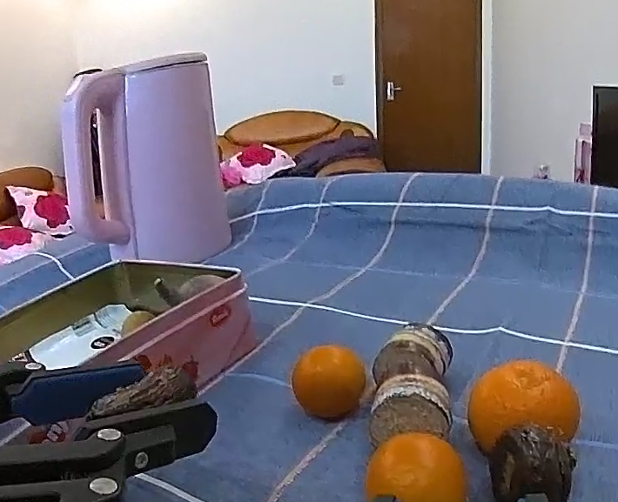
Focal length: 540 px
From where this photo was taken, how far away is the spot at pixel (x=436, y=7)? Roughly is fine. Around 13 feet
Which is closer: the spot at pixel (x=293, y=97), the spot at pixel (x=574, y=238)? The spot at pixel (x=574, y=238)
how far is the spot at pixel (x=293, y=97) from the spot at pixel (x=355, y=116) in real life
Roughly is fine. Around 2 feet
